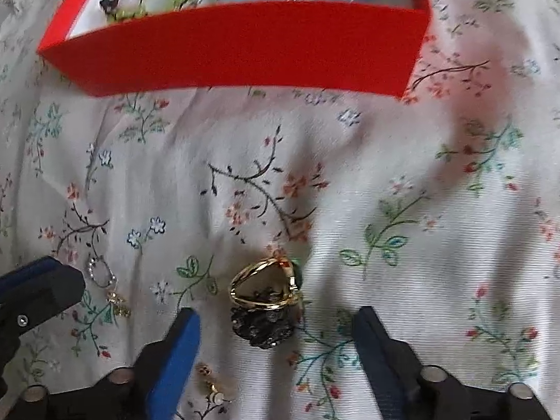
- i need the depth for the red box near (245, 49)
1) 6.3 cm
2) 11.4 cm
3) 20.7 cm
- 2)
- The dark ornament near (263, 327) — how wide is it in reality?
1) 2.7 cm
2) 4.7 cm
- 1)
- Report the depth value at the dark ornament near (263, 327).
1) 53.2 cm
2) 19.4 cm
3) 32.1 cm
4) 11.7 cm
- 4)
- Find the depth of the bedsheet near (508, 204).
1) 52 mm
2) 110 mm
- 2)
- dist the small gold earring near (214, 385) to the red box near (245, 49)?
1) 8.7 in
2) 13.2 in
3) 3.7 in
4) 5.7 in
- 4)
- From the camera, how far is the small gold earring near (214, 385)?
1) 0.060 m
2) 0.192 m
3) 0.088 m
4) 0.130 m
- 4)
